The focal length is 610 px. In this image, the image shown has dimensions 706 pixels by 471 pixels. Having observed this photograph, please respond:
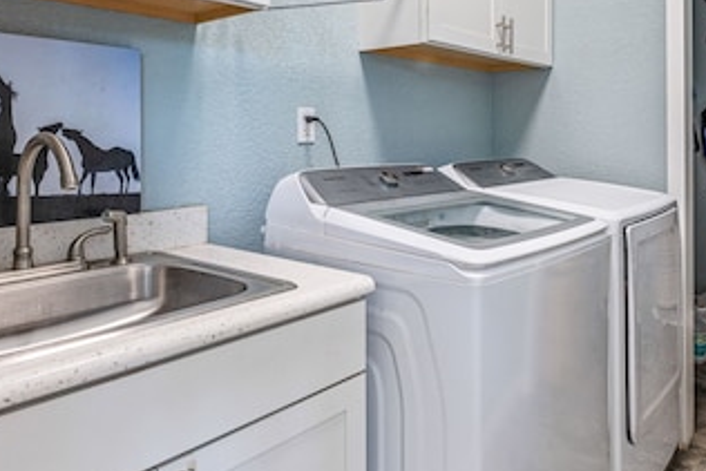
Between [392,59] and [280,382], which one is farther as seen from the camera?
[392,59]

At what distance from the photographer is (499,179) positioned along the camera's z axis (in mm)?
2222

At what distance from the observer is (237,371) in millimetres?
1102

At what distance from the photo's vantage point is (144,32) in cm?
154

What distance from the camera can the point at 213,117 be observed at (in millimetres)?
1715

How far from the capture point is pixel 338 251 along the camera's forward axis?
1.54 meters

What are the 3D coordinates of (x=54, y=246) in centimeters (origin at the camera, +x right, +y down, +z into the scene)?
(-65, 1, 144)

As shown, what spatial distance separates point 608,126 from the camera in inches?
94.9

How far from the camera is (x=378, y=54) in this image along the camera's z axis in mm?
2160

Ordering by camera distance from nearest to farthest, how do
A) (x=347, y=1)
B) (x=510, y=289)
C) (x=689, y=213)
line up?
(x=510, y=289)
(x=347, y=1)
(x=689, y=213)

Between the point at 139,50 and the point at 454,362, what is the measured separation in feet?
3.49

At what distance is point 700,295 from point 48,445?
3.25m

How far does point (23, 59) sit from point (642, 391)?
6.10ft

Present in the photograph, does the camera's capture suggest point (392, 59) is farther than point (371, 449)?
Yes

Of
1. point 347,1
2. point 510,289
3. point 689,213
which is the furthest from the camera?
point 689,213

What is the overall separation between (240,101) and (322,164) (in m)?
0.38

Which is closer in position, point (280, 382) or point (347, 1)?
point (280, 382)

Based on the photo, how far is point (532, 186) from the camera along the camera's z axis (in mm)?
2230

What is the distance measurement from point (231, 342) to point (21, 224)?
569mm

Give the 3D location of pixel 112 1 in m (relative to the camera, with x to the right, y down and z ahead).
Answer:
(-0.55, -0.54, 1.40)

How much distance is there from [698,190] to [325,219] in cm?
302

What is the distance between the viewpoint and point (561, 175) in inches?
102

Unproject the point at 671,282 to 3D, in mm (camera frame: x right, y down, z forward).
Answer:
(1101, 156, 2063)
